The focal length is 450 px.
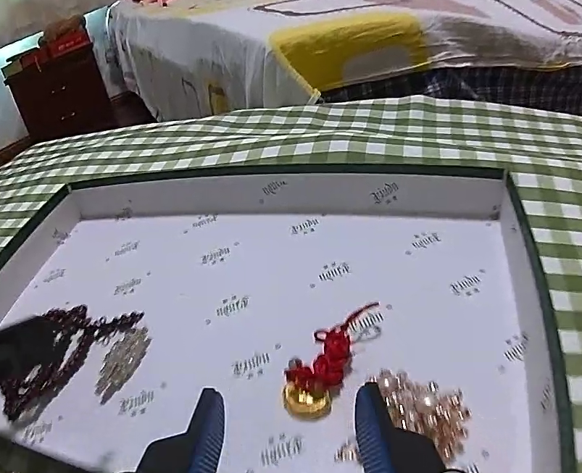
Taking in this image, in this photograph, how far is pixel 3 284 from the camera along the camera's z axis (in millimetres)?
266

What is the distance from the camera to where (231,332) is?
0.730 feet

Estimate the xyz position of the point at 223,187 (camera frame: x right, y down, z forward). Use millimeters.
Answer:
(-46, -34, 303)

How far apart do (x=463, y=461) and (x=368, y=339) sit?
0.248 ft

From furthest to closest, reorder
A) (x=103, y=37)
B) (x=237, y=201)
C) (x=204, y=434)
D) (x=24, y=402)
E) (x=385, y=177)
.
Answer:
(x=103, y=37) → (x=237, y=201) → (x=385, y=177) → (x=24, y=402) → (x=204, y=434)

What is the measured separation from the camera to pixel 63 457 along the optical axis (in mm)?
172

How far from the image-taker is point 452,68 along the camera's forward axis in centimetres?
57.7

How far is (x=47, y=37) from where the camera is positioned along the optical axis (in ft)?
5.847

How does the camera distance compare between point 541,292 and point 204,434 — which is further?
point 541,292

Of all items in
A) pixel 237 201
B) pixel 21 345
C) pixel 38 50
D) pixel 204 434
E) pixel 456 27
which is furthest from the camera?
pixel 38 50

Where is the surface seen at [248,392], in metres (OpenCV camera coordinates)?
(-0.019, 0.070, 0.191)

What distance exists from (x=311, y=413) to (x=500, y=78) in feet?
2.141

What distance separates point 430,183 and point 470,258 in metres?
0.055

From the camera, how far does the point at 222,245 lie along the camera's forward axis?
0.927 ft

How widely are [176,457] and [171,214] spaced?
25.6 cm

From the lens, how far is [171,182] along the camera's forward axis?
310mm

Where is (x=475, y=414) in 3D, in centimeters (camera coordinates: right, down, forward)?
(7.8, 7.2, 16.3)

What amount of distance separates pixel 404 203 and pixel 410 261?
0.048 m

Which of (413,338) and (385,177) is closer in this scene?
(413,338)

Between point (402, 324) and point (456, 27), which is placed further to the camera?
point (456, 27)

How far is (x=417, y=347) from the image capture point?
7.75 inches

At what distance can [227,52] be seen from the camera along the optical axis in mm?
604

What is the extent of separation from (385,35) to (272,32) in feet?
0.473
